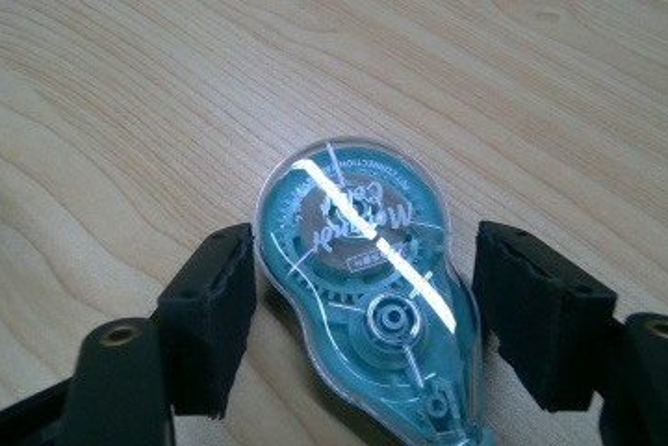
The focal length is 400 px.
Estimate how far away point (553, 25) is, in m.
0.156
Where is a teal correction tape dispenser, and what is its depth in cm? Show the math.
Pixel: (353, 218)
Edges: (302, 321), (457, 277)
Size in pixels = sqrt((457 - 302)**2 + (321 - 277)**2) = 161 px
True size ~ 3.7 cm
Depth = focal length * true size / size in pixels = 400 * 3.7 / 161 = 9.2 cm
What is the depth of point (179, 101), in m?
0.138
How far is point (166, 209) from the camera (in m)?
0.119
